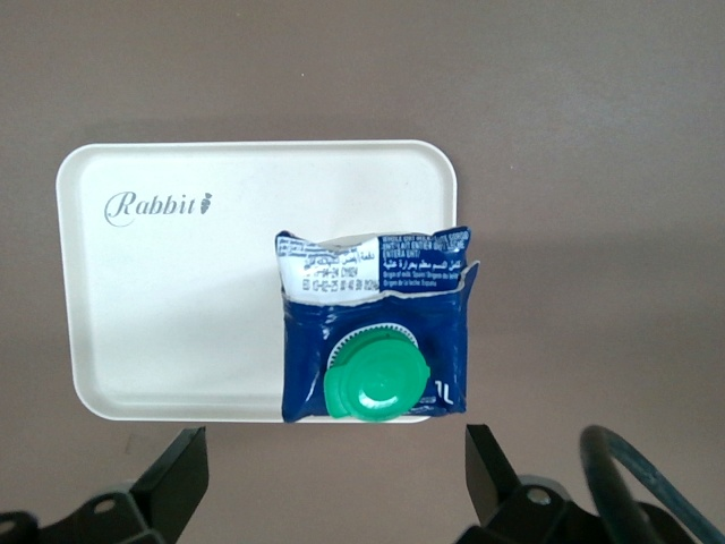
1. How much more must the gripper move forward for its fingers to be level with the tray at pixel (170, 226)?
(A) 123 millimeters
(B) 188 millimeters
B
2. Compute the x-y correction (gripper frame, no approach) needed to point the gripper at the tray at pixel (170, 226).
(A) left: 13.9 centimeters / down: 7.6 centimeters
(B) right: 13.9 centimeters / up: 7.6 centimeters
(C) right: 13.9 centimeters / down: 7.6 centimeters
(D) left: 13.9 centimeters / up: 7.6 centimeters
D
